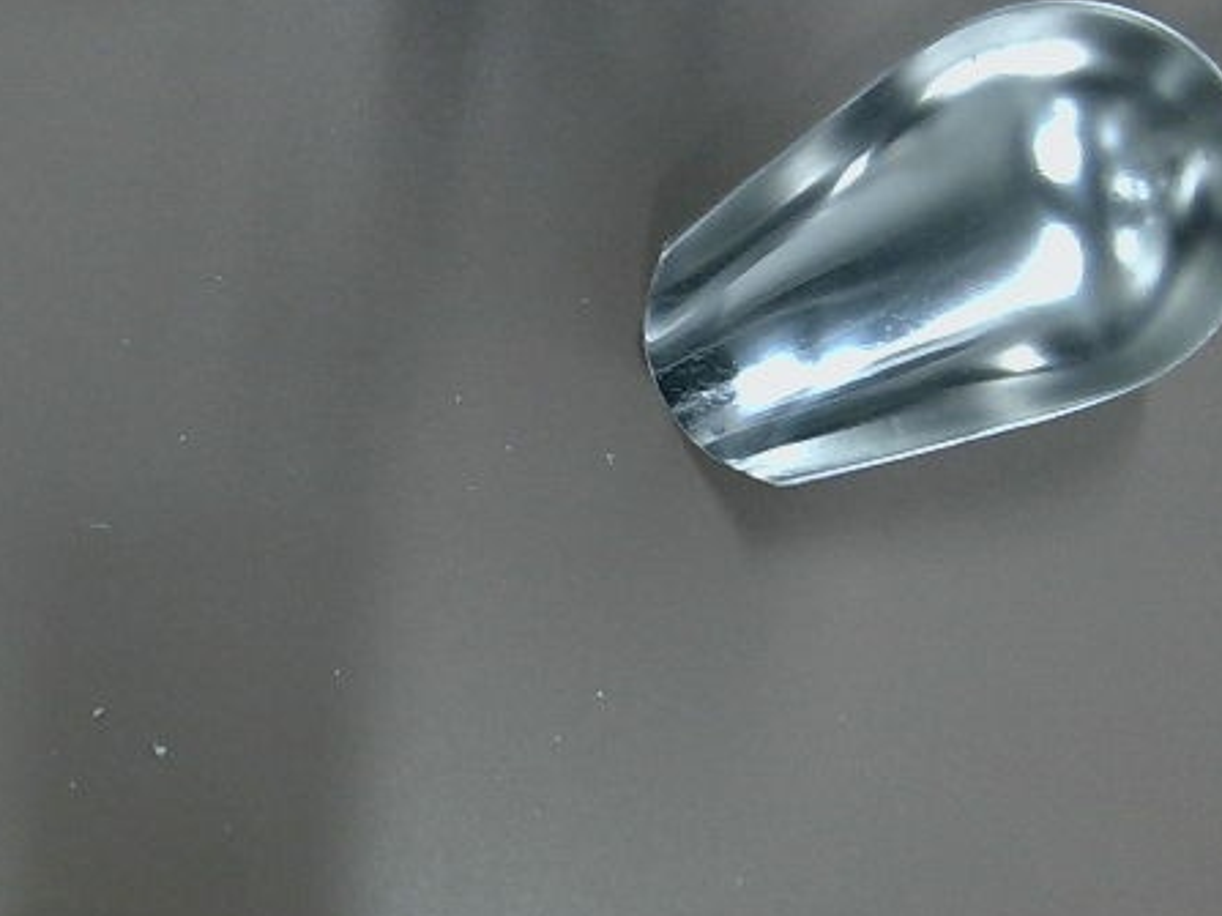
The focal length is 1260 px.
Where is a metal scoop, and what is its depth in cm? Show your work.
Location: (1018, 228)
Edges: (944, 38), (1060, 415)
Size in pixels = √((1060 - 944)² + (415 - 38)²) = 394 px
Actual size ≈ 9.8 cm
Distance = focal length · actual size / size in pixels = 1260 · 9.8 / 394 = 31.3 cm
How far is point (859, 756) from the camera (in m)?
0.339
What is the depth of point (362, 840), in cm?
33.7
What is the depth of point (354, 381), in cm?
34.1
